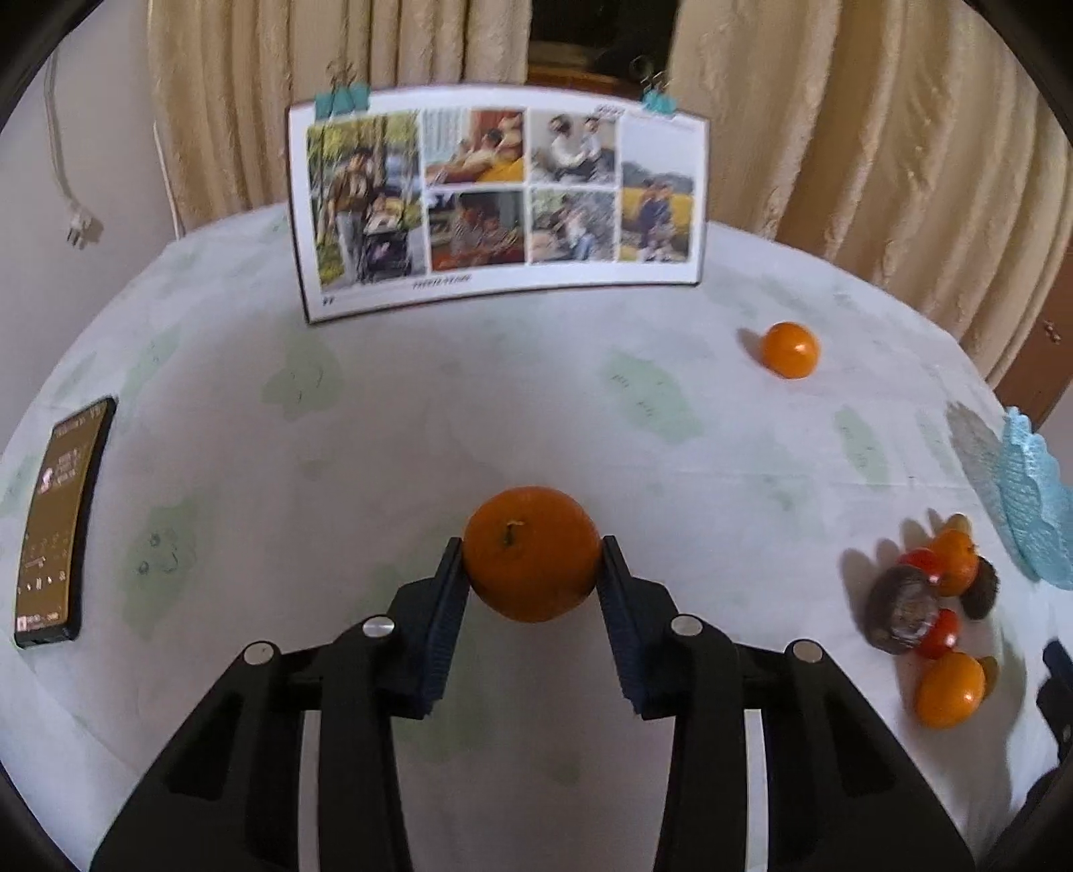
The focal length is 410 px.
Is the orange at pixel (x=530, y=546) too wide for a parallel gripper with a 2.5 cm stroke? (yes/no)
Yes
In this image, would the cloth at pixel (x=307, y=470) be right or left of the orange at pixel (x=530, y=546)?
Left
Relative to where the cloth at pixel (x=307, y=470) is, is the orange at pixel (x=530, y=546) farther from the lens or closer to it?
Closer
